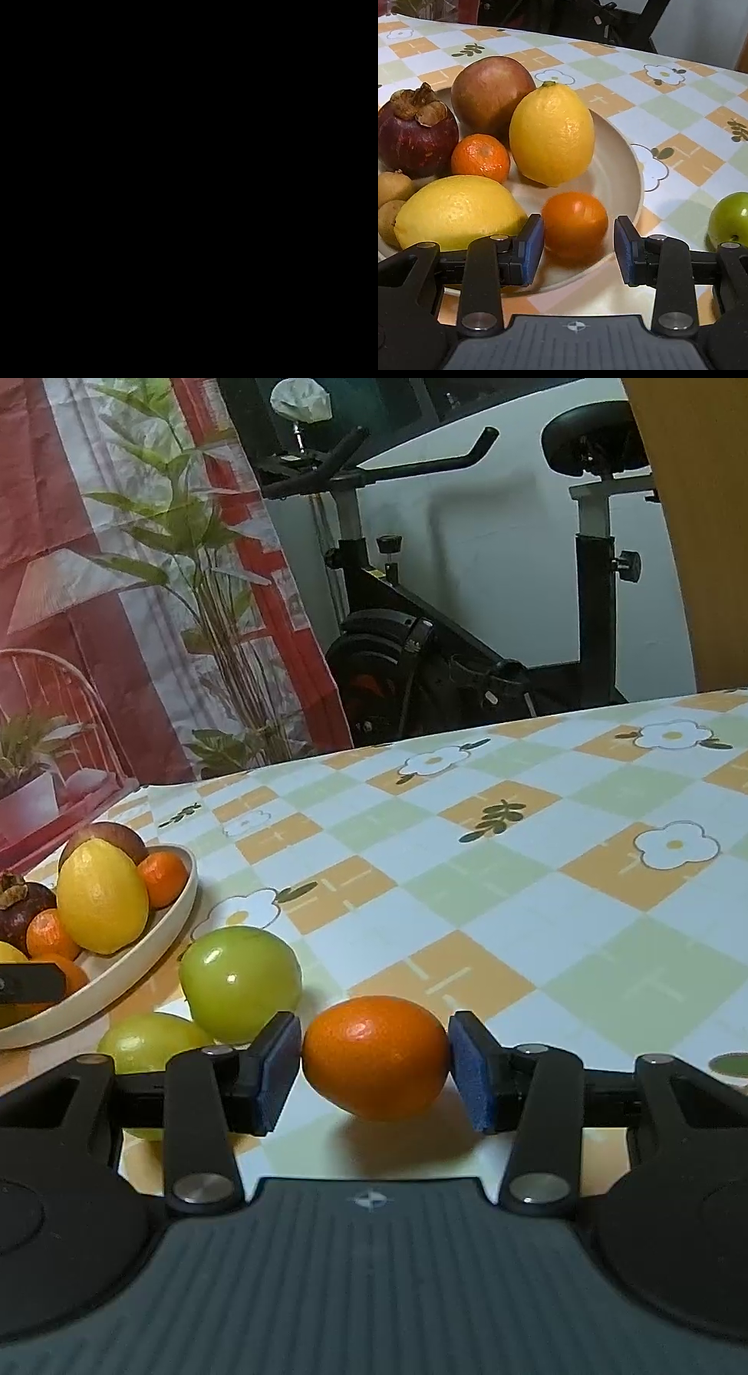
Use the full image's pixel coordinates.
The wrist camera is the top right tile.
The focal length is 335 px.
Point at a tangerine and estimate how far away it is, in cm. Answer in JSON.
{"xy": [481, 157], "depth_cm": 19.7}
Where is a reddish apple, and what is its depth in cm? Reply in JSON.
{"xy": [489, 92], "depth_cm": 22.5}
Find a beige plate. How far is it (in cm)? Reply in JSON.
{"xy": [629, 163], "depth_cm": 23.7}
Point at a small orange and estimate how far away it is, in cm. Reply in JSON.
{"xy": [574, 225], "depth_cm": 15.1}
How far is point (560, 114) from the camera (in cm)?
20.2
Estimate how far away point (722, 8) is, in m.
1.133
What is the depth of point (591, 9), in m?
0.869
